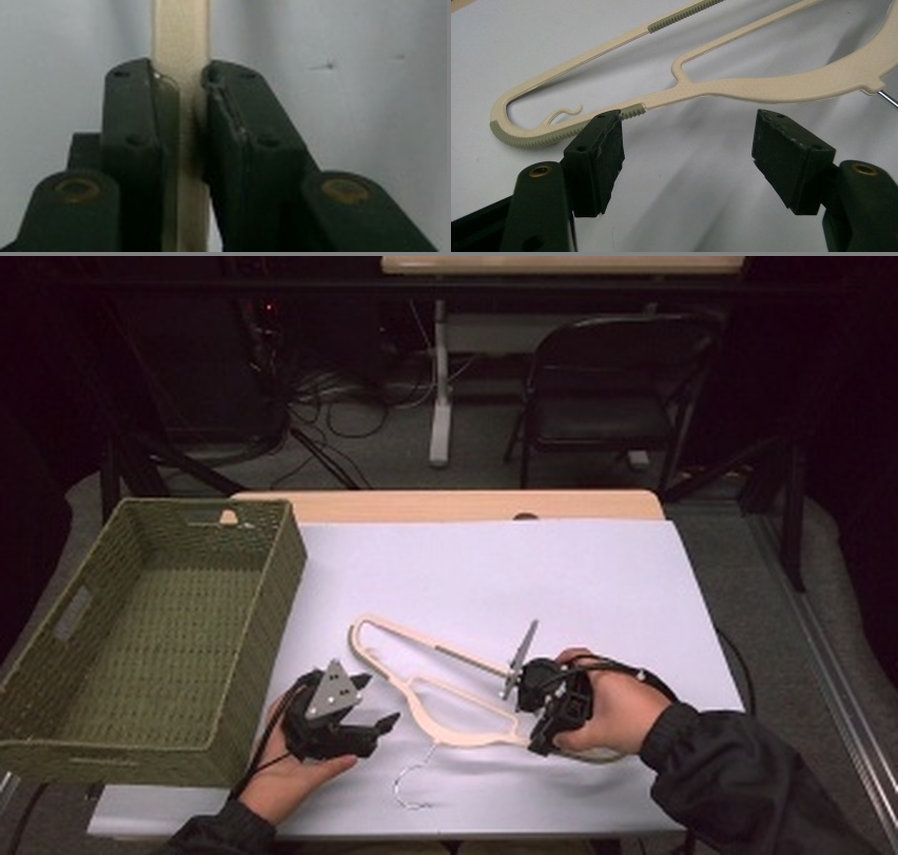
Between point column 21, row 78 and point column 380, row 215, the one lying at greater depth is point column 21, row 78.
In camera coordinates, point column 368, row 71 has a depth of 14.6 centimetres.
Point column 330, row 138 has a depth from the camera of 15.1 centimetres.
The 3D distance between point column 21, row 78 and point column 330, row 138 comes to 8.7 centimetres.
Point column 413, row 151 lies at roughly 15.1 centimetres from the camera.
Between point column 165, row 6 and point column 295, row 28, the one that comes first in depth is point column 165, row 6.
